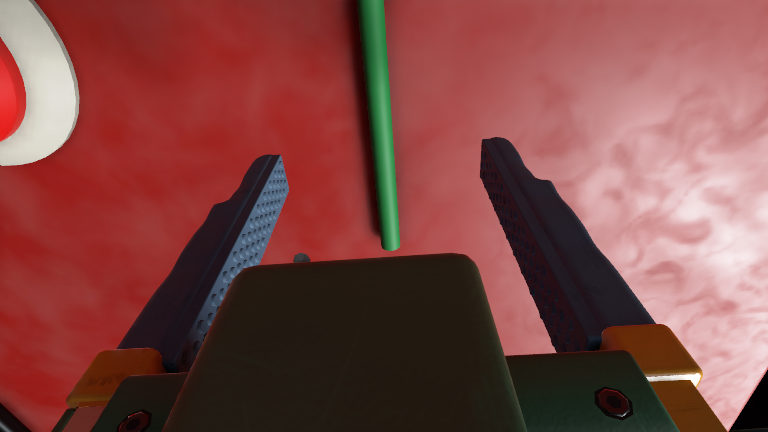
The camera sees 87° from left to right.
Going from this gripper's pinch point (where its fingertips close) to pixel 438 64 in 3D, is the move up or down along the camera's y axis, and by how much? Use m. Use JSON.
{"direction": "up", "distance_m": 0.054}

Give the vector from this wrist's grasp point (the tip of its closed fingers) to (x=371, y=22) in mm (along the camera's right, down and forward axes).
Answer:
(-5, -64, 12)

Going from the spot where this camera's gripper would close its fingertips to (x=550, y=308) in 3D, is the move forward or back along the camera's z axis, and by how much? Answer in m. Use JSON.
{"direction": "back", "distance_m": 0.073}

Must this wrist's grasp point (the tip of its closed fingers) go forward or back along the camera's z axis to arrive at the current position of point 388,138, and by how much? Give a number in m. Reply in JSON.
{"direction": "forward", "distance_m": 0.043}

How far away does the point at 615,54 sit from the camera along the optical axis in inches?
7.84

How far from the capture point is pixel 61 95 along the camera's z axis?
0.201 meters

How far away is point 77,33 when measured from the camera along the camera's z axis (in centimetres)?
19.1

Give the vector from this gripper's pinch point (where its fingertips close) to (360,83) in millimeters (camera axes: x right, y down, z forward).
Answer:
(-11, -46, 38)

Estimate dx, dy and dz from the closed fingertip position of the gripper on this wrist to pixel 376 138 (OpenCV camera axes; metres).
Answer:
(-0.003, -0.019, 0.042)

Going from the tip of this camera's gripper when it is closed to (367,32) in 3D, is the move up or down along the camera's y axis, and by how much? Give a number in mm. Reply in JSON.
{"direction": "up", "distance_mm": 61}

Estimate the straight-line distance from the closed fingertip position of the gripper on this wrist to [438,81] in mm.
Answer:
67

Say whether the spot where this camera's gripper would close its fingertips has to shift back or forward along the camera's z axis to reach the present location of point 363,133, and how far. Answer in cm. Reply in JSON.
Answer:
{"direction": "forward", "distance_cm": 5.2}

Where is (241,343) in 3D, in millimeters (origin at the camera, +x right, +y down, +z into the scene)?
(-14, 13, 41)

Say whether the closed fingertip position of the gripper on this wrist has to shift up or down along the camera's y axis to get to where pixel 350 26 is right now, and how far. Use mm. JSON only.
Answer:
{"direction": "up", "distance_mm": 68}

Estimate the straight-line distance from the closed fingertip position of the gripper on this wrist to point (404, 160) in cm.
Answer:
6.4

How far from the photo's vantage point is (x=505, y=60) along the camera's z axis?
0.200 m

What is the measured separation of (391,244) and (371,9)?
128mm

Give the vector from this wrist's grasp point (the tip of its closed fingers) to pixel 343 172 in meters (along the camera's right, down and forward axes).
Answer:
(-0.022, -0.004, 0.065)
